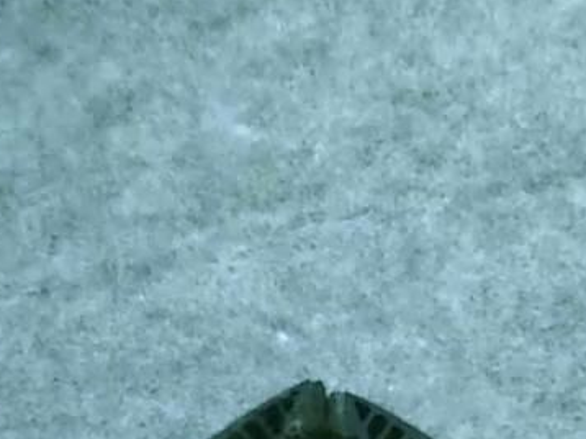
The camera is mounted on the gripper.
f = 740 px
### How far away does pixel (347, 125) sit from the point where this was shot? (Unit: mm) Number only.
146

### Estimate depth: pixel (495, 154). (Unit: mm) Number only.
139

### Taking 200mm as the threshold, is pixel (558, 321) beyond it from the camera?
No.

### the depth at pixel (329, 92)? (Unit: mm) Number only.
148

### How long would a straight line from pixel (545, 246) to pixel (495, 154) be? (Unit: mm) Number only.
20

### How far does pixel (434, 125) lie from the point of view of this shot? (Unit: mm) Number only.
142

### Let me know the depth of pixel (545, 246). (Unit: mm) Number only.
132

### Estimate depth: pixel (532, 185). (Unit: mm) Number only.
136

